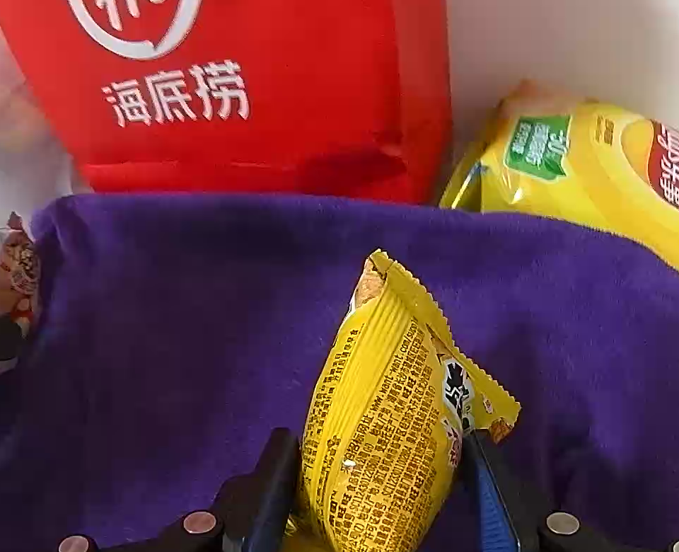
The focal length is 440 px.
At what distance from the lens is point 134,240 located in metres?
0.231

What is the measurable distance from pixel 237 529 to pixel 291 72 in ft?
0.492

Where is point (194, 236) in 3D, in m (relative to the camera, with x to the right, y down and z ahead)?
(-0.075, -0.022, 0.219)

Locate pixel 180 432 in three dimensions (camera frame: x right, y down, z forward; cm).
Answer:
(-6.7, 6.2, 16.4)

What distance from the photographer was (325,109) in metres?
0.162

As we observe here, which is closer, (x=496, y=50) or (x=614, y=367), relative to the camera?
(x=614, y=367)

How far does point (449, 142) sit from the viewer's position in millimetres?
244

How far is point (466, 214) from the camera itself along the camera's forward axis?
0.173 metres

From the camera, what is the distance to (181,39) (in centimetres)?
15.7

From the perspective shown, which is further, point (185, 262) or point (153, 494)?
point (185, 262)

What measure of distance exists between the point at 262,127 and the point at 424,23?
0.083 m

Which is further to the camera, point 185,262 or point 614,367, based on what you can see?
point 185,262

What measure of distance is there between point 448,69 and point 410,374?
0.204 m

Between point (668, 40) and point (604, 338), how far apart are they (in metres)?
0.186

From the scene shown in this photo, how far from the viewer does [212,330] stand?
0.638 feet

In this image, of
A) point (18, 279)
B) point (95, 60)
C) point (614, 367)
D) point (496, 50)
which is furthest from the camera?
point (496, 50)

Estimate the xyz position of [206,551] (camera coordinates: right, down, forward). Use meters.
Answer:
(-0.026, 0.050, 0.067)

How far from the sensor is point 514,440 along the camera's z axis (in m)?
0.133

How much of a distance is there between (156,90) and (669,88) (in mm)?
279

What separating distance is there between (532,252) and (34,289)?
0.680 feet

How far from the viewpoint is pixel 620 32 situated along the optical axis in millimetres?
180

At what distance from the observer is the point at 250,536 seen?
70mm

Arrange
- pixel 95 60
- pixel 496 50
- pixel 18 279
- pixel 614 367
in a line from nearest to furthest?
pixel 614 367
pixel 18 279
pixel 95 60
pixel 496 50
